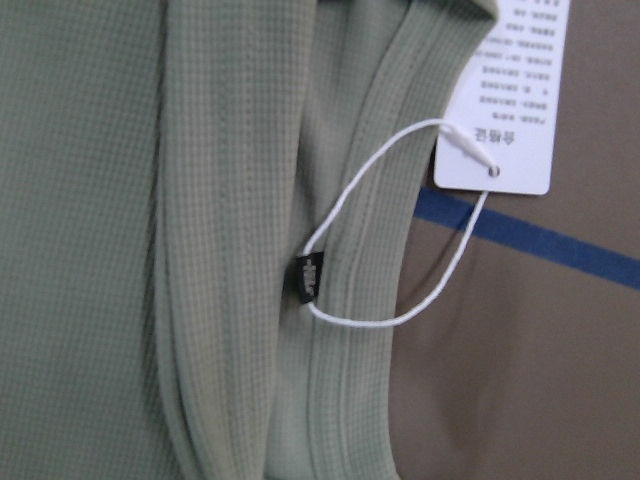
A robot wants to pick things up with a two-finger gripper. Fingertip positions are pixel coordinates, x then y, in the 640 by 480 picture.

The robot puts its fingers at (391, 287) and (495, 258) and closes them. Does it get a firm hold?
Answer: No

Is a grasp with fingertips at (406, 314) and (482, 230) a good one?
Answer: No

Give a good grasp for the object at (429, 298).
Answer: [[400, 260], [458, 311]]

